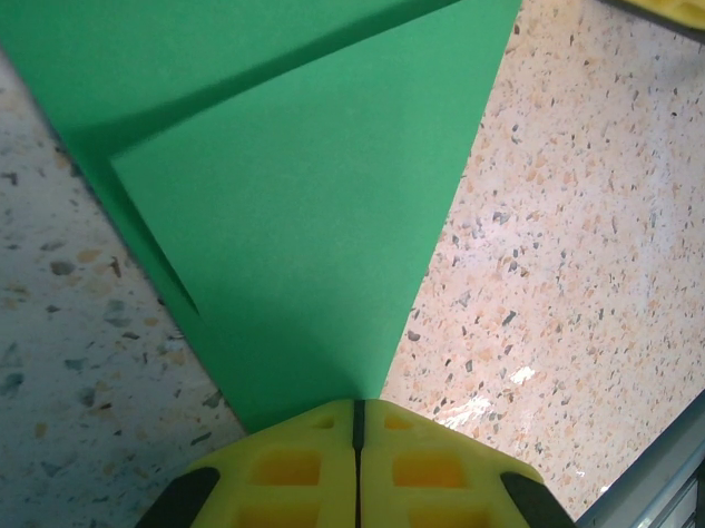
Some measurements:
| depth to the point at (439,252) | 4 in |
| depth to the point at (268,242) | 3 in |
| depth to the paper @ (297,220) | 3 in |
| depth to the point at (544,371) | 5 in |
